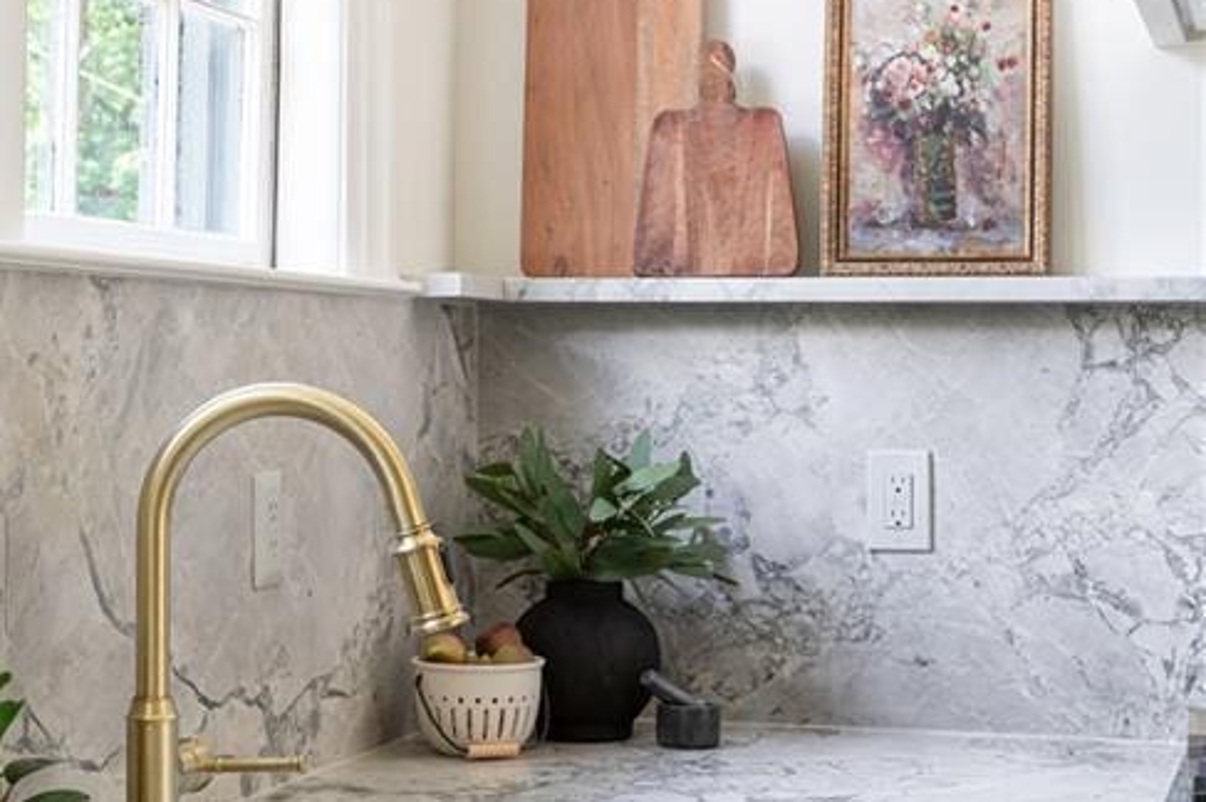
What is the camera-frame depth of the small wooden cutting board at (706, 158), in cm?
277.0
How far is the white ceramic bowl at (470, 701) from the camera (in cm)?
254.1
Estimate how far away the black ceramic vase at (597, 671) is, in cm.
264.8
